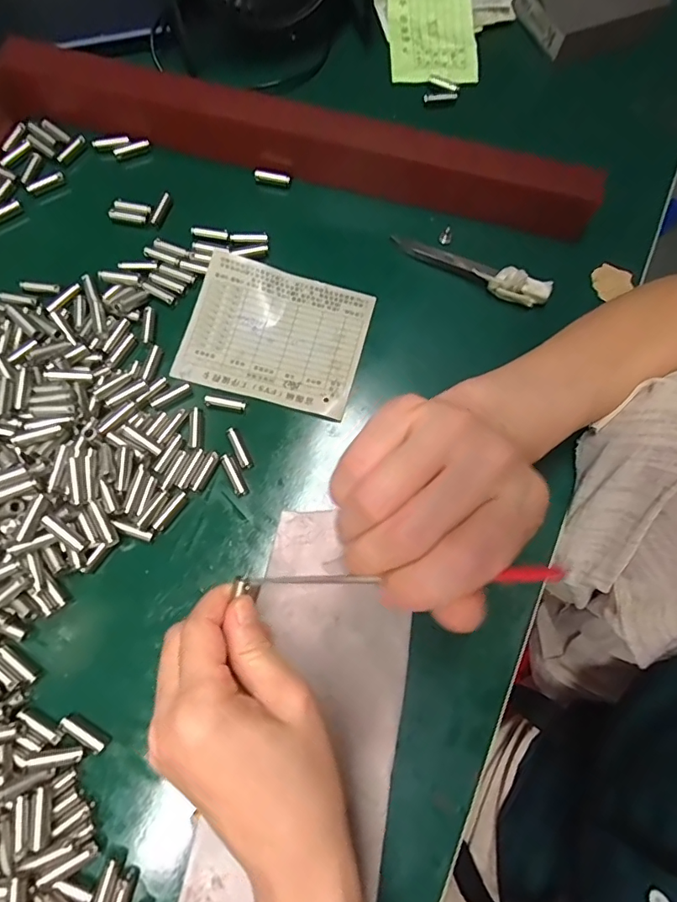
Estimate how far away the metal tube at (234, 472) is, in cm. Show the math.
Edges: (224, 454), (244, 495)
Actual size: about 2.7 cm
Size in pixels = sqrt((244 - 224)^2 + (495 - 454)^2) = 46 px
Focal length: about 500 px
Distance from the camera = focal length * actual size / size in pixels = 500 * 2.7 / 46 = 29.3 cm
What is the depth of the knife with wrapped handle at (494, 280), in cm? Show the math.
Edges: (392, 240), (552, 293)
Actual size: about 10.9 cm
Size in pixels = sqrt((552 - 392)^2 + (293 - 240)^2) = 169 px
Distance from the camera = focal length * actual size / size in pixels = 500 * 10.9 / 169 = 32.2 cm
